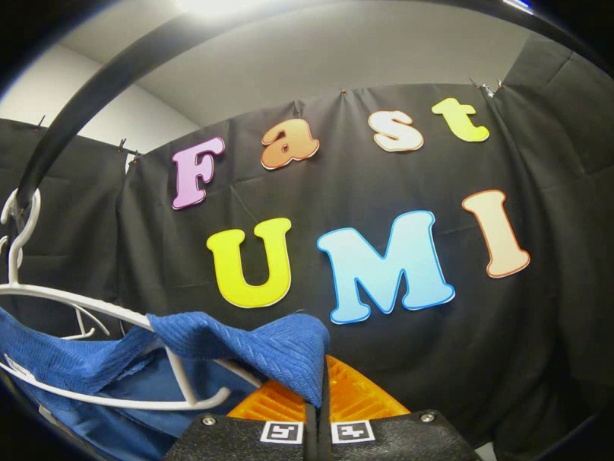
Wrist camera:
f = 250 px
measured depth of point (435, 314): 21.6 inches
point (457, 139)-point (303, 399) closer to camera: Point (303, 399)
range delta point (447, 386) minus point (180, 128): -68.6 inches
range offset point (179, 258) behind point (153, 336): 27.8 inches
